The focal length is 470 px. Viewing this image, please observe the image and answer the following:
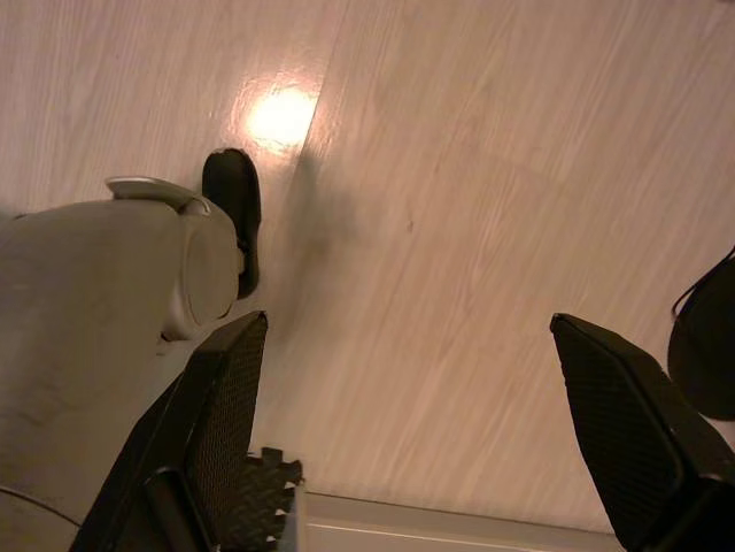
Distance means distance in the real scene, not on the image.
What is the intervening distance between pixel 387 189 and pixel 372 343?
215mm

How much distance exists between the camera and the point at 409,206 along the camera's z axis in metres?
0.604

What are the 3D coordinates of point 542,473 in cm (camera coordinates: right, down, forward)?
(27.3, 32.0, 72.5)

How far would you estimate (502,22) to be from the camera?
55.5cm

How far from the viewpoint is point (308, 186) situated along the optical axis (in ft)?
1.918

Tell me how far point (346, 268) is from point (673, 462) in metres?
0.558

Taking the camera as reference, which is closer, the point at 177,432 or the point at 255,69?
the point at 177,432

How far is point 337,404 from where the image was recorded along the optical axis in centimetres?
66.5

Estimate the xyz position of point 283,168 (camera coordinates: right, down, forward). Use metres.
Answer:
(-0.108, -0.127, 0.576)

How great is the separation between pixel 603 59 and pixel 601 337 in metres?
0.616

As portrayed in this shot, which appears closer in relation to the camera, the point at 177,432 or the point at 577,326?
the point at 177,432

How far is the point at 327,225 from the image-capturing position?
1.971ft

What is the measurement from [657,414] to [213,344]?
0.278 feet

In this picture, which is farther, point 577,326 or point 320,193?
point 320,193

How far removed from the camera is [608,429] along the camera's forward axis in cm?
8.4

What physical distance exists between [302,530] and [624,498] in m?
0.679

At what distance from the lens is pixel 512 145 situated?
0.598 metres

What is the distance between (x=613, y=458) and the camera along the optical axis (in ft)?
0.267

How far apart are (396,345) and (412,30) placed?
1.332ft

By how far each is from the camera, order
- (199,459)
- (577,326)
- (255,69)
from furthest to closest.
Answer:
(255,69)
(577,326)
(199,459)

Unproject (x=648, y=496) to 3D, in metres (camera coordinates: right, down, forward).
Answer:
(0.043, 0.035, 0.071)

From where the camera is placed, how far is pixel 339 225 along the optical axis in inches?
23.71

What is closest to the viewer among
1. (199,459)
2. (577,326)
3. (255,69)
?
(199,459)
